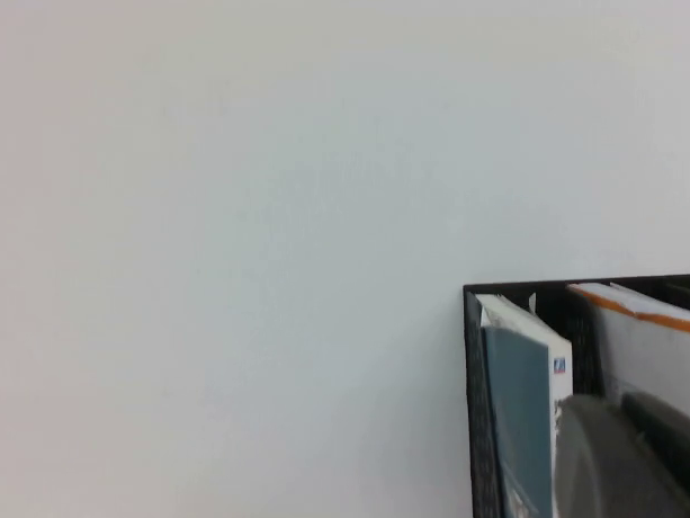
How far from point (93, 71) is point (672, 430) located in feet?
1.86

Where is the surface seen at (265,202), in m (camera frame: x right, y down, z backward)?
(-0.069, -0.049, -0.585)

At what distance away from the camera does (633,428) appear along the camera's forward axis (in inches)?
3.79

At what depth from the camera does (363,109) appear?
1.889 ft

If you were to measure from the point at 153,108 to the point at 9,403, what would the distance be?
0.29m

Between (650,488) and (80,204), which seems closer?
(650,488)

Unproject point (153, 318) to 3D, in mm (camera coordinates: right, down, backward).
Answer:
(-168, 52, -599)

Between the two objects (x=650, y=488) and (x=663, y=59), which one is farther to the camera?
(x=663, y=59)

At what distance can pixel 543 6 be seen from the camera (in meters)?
0.57

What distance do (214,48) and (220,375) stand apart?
28.1 cm

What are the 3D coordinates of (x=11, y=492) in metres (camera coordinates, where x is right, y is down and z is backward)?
(-0.299, 0.210, -0.613)

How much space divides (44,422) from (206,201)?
9.72 inches

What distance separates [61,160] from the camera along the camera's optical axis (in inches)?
22.75

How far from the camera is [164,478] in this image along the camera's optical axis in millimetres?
616

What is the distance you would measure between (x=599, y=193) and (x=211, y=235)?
0.34 m

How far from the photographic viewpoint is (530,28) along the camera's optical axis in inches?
22.45

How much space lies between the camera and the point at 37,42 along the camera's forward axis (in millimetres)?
566

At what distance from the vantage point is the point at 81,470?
61.3cm

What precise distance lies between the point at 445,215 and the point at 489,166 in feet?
0.18

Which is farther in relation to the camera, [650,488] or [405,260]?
[405,260]

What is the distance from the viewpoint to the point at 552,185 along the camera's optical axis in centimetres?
58.8
